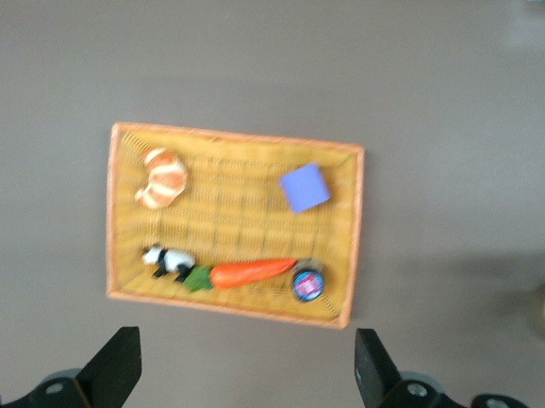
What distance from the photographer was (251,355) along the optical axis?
0.646 m

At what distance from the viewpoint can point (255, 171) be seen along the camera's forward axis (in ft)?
2.040

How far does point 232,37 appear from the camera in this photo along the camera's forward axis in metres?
0.614

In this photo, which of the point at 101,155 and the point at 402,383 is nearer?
the point at 402,383

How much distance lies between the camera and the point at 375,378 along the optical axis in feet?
0.383

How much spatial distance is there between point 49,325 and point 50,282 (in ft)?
0.273

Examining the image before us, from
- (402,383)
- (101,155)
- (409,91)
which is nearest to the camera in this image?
(402,383)

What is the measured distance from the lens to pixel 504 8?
1.903ft

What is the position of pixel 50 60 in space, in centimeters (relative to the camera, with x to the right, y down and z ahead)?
(-39.0, -25.2, 64.0)

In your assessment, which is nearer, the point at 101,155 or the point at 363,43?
the point at 363,43

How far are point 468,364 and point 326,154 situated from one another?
0.437 meters

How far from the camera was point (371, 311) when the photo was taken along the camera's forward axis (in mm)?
625

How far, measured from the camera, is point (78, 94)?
2.099 feet

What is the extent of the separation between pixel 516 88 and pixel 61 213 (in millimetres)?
801

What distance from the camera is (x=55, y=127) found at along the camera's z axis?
64.7 centimetres

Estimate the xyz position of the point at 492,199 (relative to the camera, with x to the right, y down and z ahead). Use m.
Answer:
(0.362, -0.008, 0.599)

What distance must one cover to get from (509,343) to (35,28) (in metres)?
0.982

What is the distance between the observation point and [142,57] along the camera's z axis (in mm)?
627

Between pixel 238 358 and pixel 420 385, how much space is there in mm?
598

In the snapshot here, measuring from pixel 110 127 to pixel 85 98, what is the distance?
68 millimetres

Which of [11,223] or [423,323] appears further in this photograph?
[11,223]

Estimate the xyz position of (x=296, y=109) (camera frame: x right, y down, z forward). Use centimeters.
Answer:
(4.0, -15.7, 61.3)

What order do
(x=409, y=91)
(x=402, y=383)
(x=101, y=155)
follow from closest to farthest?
1. (x=402, y=383)
2. (x=409, y=91)
3. (x=101, y=155)
